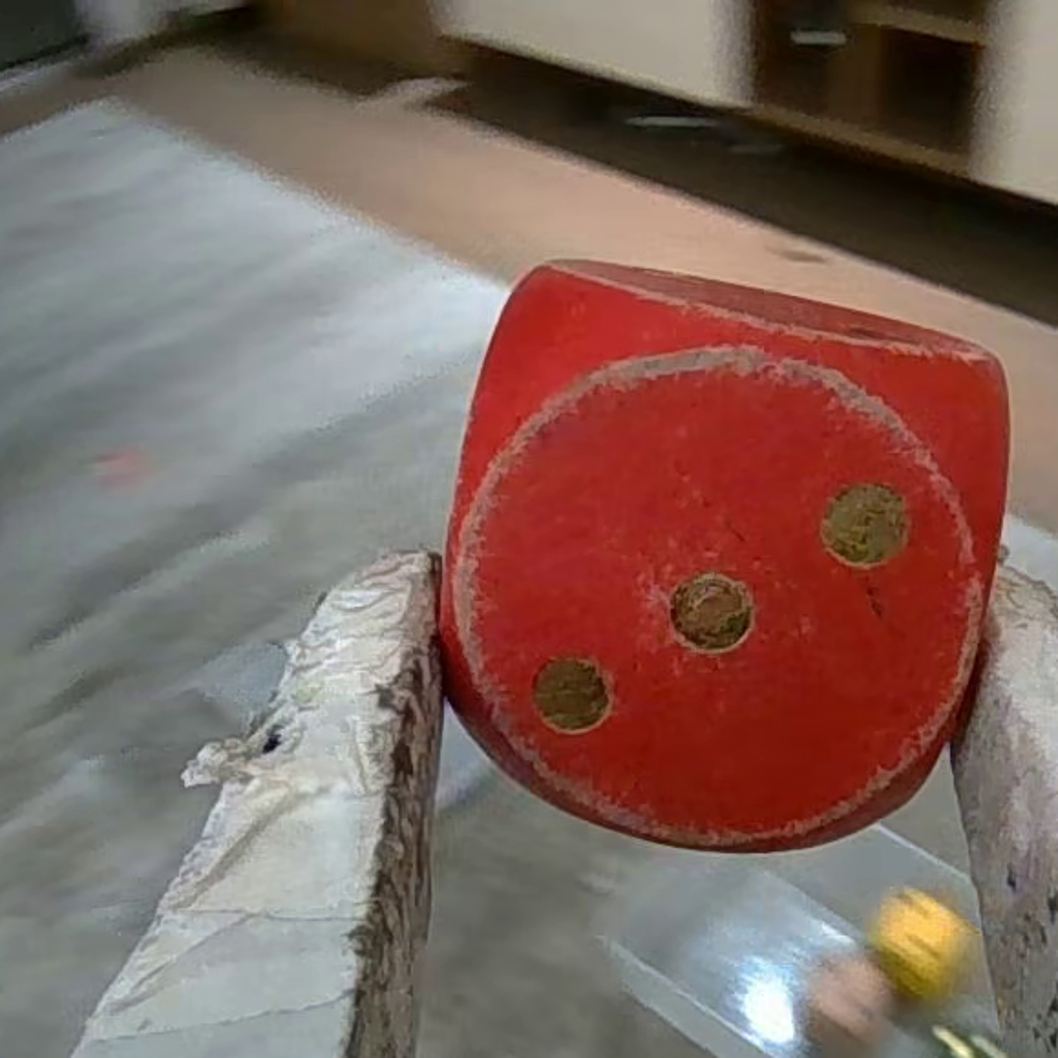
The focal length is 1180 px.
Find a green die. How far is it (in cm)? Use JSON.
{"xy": [965, 1053], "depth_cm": 68.4}
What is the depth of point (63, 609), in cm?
112.1
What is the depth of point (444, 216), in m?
1.633
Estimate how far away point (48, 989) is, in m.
0.837
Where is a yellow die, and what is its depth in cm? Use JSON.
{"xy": [918, 938], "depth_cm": 73.3}
